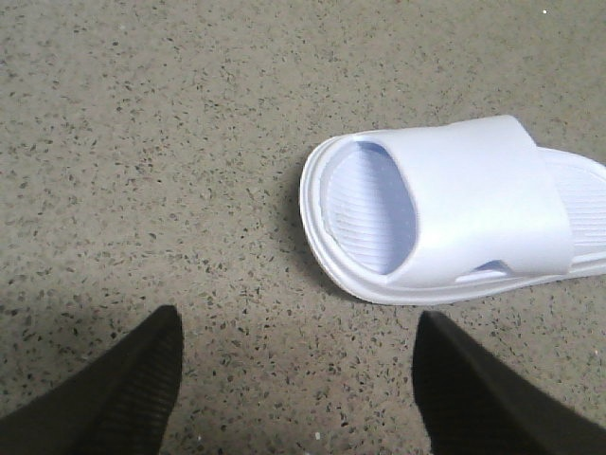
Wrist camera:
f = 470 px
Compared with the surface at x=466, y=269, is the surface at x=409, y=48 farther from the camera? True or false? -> True
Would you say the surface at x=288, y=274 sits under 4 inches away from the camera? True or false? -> False
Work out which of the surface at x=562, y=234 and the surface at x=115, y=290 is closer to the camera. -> The surface at x=115, y=290
